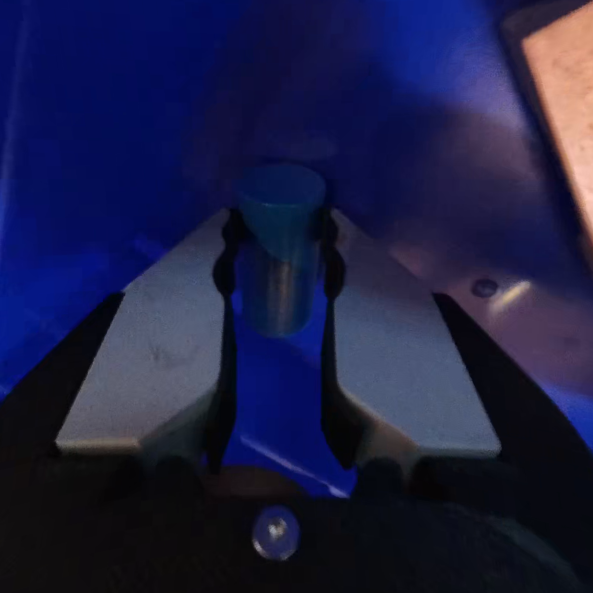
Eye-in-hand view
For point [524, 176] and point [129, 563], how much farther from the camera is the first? 8 cm.
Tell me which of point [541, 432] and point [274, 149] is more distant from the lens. Point [274, 149].
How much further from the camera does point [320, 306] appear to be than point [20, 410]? 12 cm.
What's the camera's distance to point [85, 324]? 8 cm.
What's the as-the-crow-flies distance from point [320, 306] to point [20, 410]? 13 cm.
